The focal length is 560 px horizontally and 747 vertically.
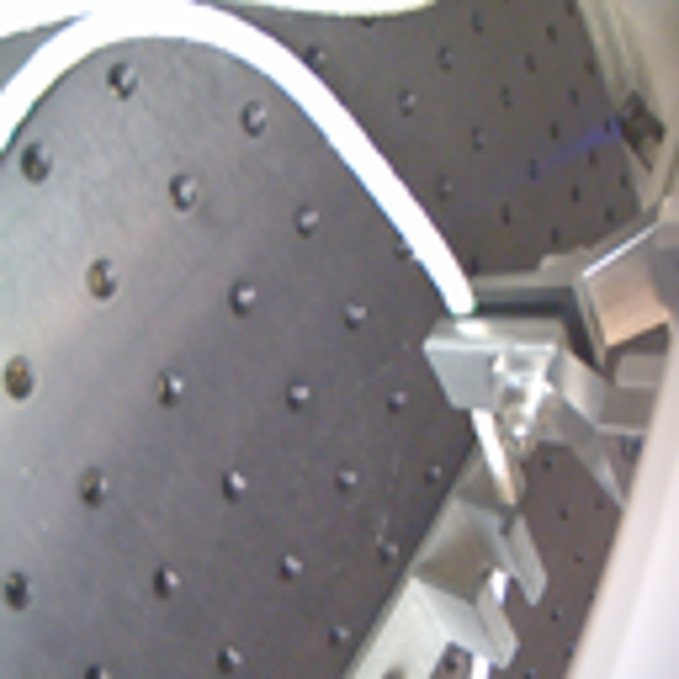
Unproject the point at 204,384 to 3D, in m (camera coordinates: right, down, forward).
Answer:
(-0.030, 0.008, 0.128)

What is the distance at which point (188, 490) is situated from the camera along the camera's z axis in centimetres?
12.5

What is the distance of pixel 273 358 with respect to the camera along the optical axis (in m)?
0.139

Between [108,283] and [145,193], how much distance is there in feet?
0.057

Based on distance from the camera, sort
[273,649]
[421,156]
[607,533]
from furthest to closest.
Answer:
[607,533], [421,156], [273,649]

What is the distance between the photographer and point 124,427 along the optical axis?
0.116 m

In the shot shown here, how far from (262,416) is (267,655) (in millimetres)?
48

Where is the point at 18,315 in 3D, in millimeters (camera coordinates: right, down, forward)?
(-65, -3, 102)

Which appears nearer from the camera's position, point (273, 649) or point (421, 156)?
point (273, 649)

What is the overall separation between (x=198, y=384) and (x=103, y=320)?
2.5 cm

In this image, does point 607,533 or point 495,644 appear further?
point 607,533

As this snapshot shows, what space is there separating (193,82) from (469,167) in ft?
0.324

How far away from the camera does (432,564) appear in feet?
0.540

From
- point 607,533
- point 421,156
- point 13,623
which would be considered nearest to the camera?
point 13,623

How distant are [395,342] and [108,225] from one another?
0.085m

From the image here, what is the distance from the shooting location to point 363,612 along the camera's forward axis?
0.513 ft

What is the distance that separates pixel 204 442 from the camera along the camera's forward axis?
0.418 feet

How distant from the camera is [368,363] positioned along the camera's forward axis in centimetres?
15.7

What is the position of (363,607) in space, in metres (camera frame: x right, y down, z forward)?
(0.008, 0.059, 0.156)

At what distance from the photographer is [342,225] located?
15.1cm

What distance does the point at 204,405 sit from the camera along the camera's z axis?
127mm

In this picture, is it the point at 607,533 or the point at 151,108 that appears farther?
the point at 607,533

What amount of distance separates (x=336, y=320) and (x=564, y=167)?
13.2 cm
